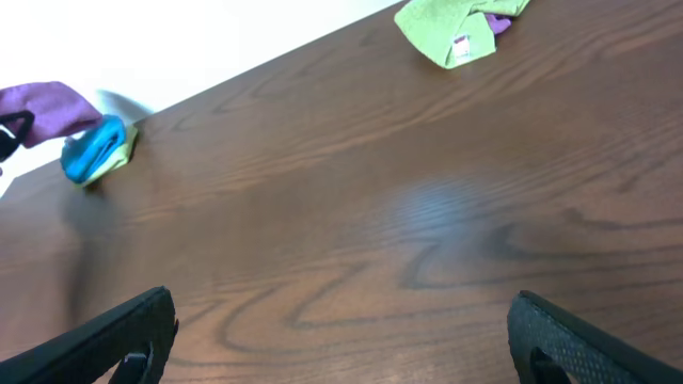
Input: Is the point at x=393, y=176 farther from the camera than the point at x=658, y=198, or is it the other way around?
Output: the point at x=393, y=176
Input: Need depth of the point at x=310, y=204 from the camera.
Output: around 47.1 cm
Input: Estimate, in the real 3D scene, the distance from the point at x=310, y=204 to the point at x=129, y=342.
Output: around 39.7 cm
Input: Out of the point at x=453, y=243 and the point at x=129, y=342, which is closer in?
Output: the point at x=129, y=342
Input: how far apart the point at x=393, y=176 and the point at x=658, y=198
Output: around 25.8 cm
